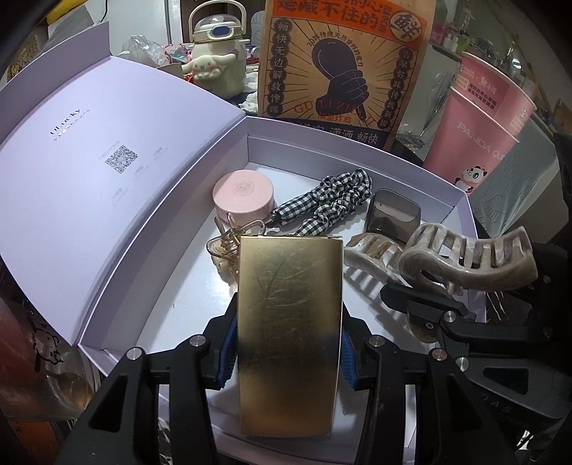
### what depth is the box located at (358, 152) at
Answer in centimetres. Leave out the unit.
17.4

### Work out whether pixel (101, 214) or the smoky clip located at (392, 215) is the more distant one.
smoky clip located at (392, 215)

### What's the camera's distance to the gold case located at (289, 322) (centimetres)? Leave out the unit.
8.6

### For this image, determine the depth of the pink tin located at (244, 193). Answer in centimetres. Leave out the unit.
17.0

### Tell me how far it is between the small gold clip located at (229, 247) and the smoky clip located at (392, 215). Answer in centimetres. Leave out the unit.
12.3

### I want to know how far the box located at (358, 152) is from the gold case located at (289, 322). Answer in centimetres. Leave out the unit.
15.5

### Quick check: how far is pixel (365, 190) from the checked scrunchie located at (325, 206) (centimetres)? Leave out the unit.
3.8

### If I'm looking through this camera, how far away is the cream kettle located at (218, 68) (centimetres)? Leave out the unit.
24.8

